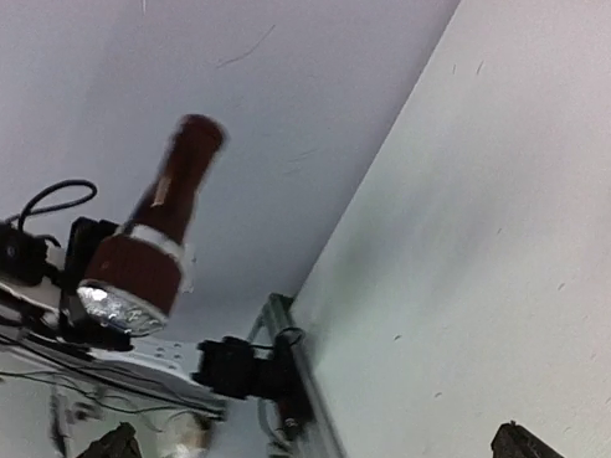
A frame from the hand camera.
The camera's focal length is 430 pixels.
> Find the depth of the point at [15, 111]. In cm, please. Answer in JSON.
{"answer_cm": 57.2}
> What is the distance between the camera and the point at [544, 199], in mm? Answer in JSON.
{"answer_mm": 389}
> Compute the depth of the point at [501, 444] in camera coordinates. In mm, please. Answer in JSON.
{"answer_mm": 88}
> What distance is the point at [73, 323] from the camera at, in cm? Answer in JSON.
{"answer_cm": 29.1}
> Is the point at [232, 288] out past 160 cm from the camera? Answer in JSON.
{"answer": false}
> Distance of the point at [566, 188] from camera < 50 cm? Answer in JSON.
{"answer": true}
